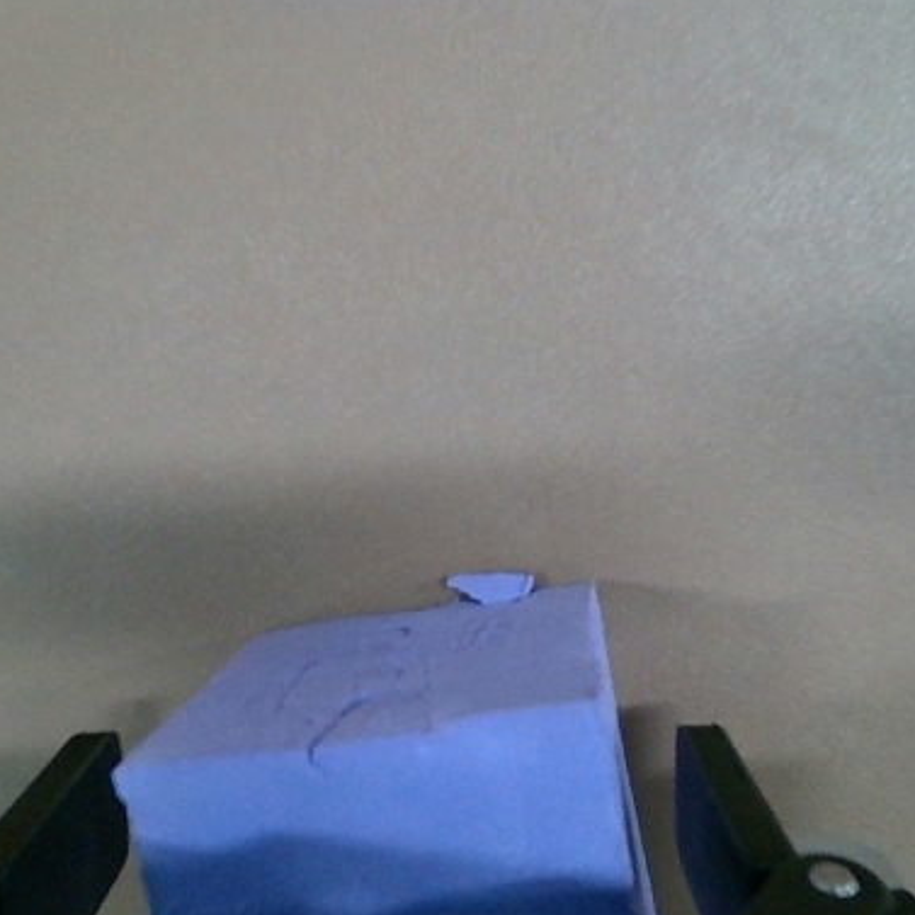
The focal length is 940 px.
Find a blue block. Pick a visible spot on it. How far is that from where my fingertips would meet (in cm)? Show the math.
Where the fingertips would meet: pixel (403, 744), depth ~ 16.4 cm
Blue block: pixel (391, 797), depth ~ 10.6 cm
Ahead = object depth - fingertip depth = 10.6 - 16.4 = -5.8 cm
Right of the fingertips ~ 0.3 cm
Down from the fingertips ~ -1.5 cm
Total distance = sqrt(ahead**2 + right**2 + down**2) = sqrt((-5.8)**2 + 0.3**2 + (-1.5)**2) = 6.0 cm
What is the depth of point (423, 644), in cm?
14.3
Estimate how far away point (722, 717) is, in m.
0.161
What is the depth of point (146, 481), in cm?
17.5
